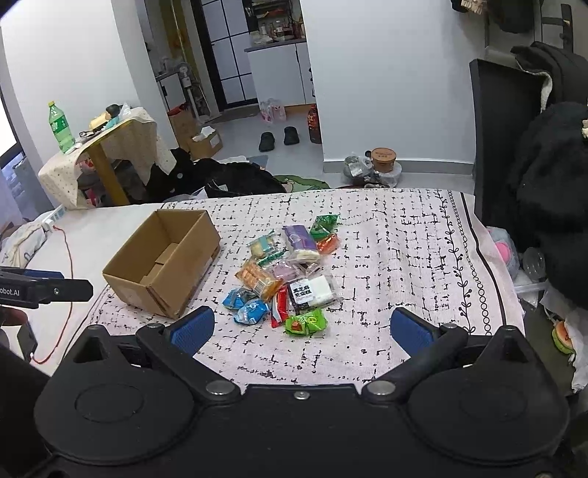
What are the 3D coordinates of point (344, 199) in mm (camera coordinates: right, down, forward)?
(95, -96, 600)

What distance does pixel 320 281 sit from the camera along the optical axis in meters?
0.432

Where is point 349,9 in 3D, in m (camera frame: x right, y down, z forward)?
(0.227, -1.100, 0.933)

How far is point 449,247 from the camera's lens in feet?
1.430

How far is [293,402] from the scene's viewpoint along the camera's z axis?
2.07 inches

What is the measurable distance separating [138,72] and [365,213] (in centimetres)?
181.2

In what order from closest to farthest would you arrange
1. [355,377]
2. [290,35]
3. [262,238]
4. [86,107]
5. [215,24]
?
[355,377], [262,238], [86,107], [290,35], [215,24]

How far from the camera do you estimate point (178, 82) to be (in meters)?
2.486

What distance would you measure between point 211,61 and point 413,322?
3.579m

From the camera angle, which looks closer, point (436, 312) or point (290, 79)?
point (436, 312)

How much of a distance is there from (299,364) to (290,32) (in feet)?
9.166

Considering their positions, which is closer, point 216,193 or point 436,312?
point 436,312

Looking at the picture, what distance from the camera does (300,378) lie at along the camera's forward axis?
0.329m

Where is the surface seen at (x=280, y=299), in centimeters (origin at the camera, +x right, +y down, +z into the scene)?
(-3.3, 9.1, 42.8)

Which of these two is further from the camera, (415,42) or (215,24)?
(215,24)

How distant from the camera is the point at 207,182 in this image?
51.63 inches

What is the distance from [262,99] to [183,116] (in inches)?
36.72

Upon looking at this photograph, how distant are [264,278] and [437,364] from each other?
39.0 cm

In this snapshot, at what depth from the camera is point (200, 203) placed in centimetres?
70.8

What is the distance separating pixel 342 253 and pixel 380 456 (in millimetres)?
457

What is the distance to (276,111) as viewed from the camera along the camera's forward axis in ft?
7.735

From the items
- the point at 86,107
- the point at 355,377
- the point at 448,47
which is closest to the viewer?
the point at 355,377

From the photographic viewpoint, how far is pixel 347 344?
36.6 cm
